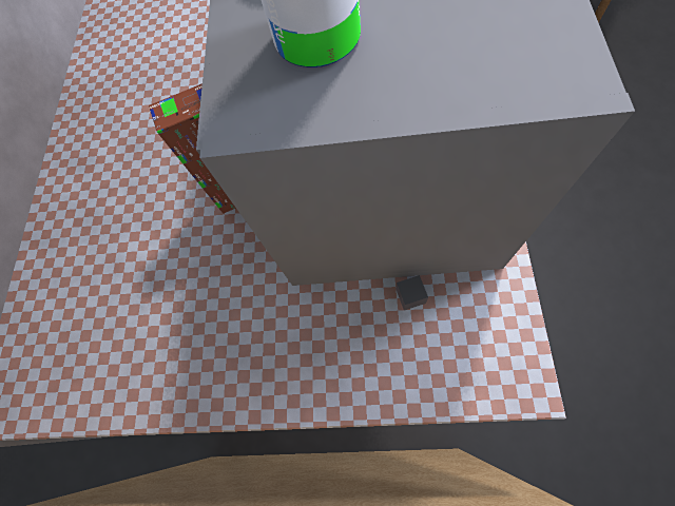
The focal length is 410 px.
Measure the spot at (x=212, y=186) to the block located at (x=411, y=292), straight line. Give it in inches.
11.8 inches
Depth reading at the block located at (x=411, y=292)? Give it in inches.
20.2 inches
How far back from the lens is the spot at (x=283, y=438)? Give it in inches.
52.0 inches
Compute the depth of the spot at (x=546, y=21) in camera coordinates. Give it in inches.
11.5 inches
